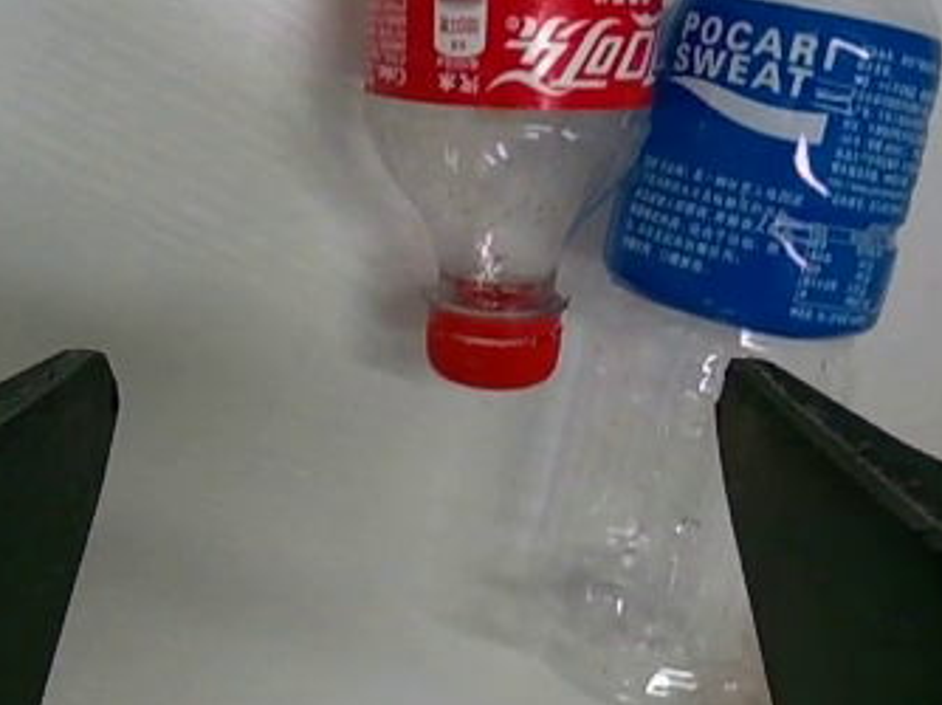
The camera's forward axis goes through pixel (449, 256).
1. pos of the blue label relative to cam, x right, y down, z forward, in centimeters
[6.4, -0.9, 22.5]
